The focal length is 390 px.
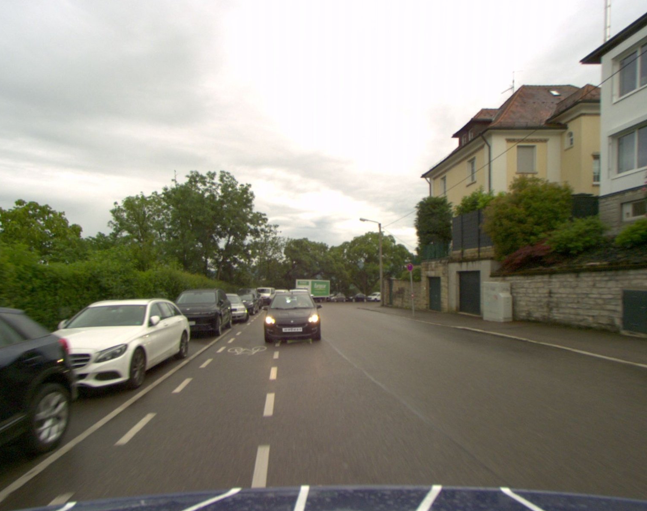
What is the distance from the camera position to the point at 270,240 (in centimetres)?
5789

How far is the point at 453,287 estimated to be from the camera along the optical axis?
70.7ft

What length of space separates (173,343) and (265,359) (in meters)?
2.17

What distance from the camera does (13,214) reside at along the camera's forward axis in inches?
1017

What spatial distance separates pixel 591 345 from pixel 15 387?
12075 millimetres

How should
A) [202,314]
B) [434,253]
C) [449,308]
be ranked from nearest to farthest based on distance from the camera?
1. [202,314]
2. [449,308]
3. [434,253]

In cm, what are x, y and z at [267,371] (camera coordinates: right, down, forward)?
(-116, 237, 775)

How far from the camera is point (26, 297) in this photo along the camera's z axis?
9296 mm

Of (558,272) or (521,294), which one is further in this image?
(521,294)

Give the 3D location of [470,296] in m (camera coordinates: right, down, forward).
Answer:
(7.45, 2.12, 20.12)

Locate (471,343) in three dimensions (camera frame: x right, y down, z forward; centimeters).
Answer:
(428, 259, 1136)

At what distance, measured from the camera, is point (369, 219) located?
38.1 m

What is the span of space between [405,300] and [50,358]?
90.8 ft

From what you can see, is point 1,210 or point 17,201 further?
point 17,201

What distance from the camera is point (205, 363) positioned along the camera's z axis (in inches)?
345

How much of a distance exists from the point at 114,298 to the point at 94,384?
9071 mm

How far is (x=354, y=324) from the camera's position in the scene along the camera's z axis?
17.6 m

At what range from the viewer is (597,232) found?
13501 millimetres

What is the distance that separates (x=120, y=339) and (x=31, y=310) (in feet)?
16.3

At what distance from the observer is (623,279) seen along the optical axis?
35.9 ft

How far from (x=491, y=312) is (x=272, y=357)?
10816 millimetres

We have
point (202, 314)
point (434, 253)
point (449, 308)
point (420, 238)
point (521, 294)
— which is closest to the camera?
point (202, 314)

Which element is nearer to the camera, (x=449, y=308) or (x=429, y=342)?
(x=429, y=342)
